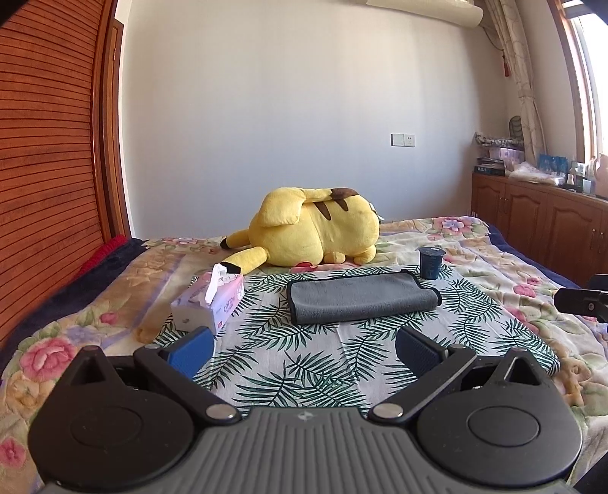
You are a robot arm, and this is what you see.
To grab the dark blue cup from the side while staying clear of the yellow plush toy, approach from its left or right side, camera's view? right
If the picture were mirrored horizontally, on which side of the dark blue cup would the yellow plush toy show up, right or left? right
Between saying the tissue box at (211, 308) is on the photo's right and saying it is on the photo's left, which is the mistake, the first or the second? the first
